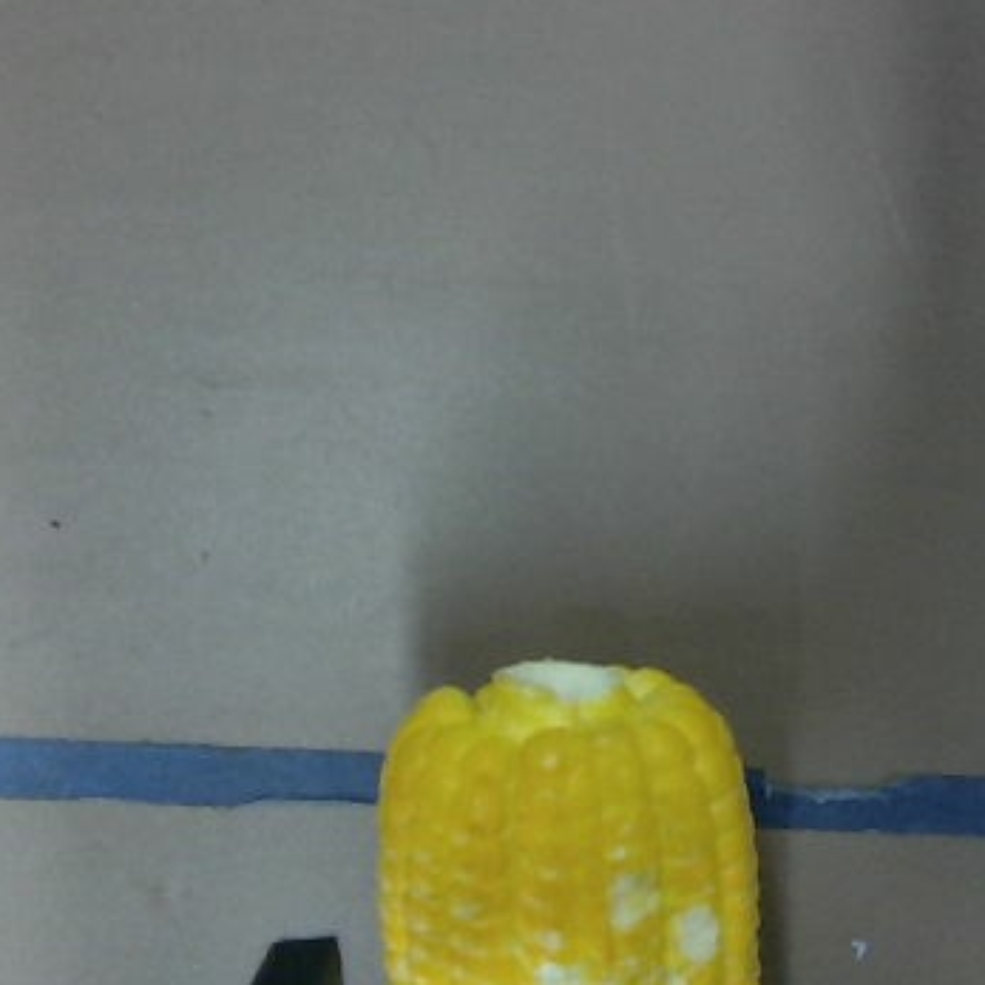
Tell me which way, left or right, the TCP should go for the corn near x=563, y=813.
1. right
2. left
2
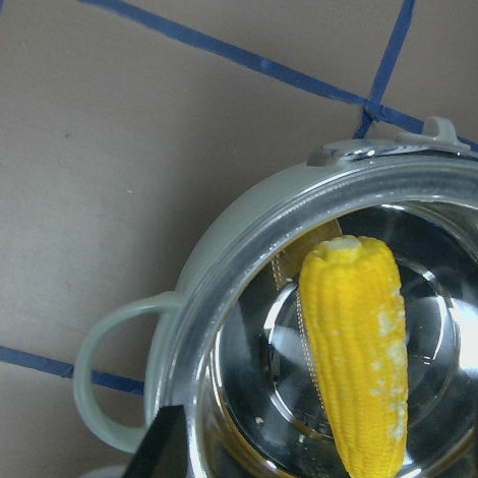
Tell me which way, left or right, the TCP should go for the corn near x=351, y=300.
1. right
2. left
1
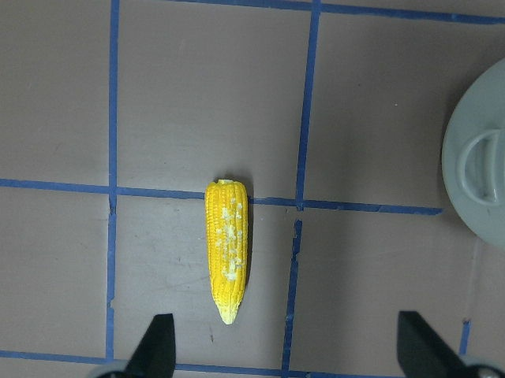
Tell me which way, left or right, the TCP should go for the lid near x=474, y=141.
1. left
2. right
2
